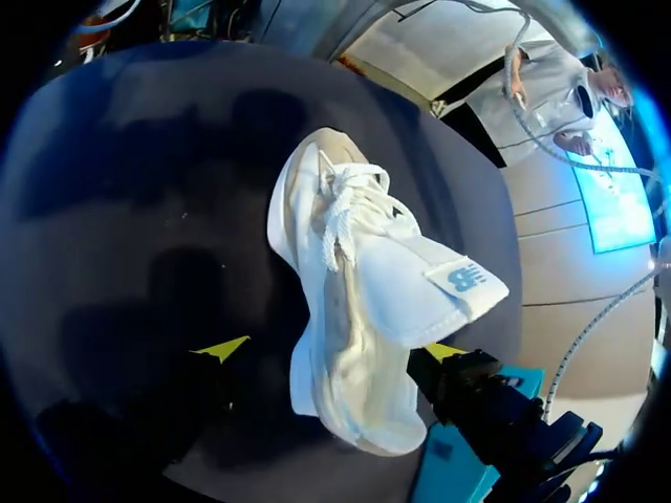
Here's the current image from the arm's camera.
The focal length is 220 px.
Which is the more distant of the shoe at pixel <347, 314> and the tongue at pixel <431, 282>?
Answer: shoe
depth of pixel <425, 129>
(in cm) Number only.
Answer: 37
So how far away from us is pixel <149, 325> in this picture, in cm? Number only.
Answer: 14
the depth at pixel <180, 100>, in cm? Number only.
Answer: 16
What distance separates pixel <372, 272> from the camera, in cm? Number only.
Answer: 10
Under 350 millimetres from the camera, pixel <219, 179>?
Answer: Yep
